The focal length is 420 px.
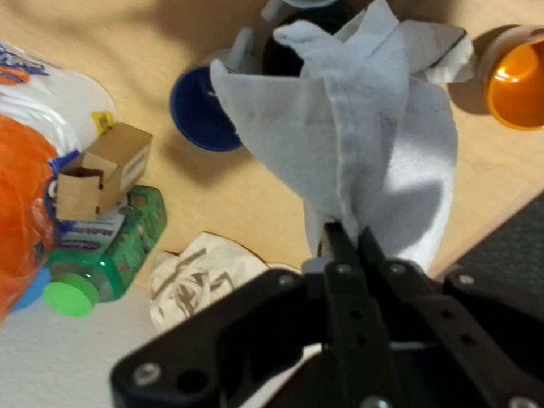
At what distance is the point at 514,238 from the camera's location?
910 millimetres

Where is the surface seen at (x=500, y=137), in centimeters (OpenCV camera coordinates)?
(26.6, -7.8, 48.7)

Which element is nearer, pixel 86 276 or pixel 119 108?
pixel 86 276

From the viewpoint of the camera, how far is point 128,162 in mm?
512

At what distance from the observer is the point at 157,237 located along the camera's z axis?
1.978 ft

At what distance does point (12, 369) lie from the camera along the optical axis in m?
0.579

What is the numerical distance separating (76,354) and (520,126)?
0.651 m

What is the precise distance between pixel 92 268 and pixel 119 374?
434mm

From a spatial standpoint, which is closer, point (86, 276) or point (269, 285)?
point (269, 285)

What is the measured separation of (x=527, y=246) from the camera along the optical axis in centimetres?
91.9

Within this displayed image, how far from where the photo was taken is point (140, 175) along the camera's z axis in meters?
0.581

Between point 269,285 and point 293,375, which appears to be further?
point 269,285

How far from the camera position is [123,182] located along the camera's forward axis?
0.526 meters

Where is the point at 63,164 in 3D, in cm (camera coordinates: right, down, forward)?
(-22.7, -4.3, 45.0)

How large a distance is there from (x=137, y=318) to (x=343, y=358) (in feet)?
2.256

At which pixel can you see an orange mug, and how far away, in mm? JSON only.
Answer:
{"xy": [543, 84], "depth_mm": 414}

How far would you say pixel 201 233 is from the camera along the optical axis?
2.106ft

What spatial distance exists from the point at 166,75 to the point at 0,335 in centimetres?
44.7
